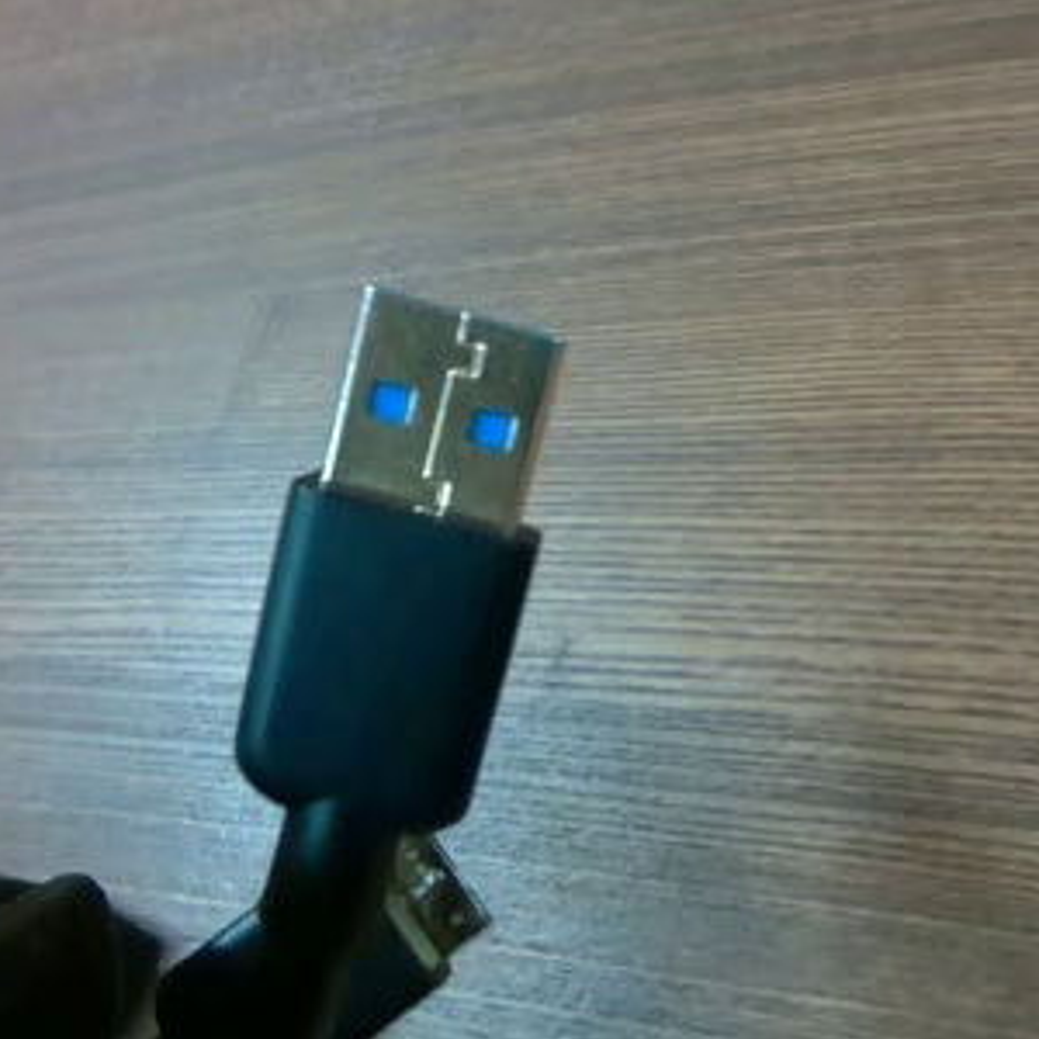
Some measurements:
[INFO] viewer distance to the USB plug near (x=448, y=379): 9.4 centimeters
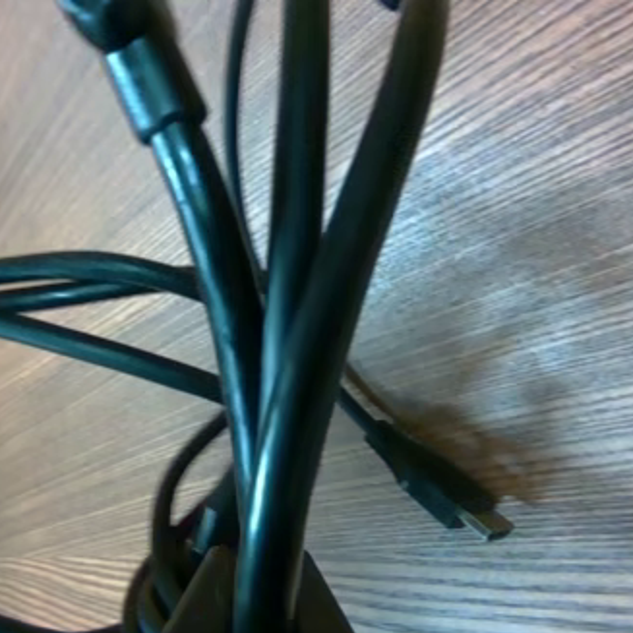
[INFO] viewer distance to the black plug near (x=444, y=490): 19.0 centimeters
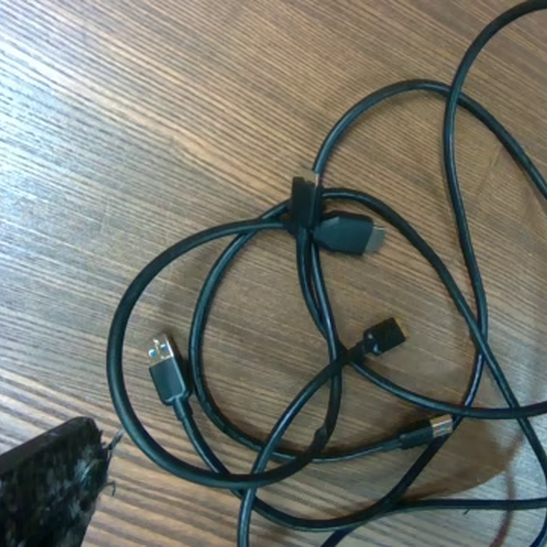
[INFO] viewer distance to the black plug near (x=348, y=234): 25.0 centimeters
